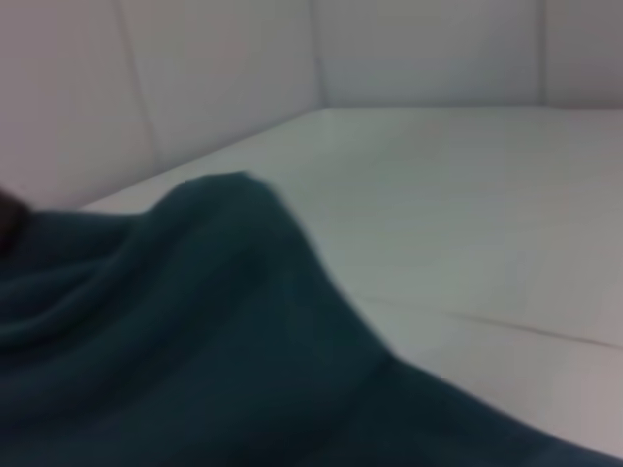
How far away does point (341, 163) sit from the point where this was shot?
792 millimetres.
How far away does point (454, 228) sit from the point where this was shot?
534 millimetres.
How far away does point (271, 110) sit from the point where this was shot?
1062 millimetres.
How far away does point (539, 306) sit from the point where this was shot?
394 millimetres.
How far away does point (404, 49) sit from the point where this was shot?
1029 millimetres.
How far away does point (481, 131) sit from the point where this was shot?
848 millimetres.
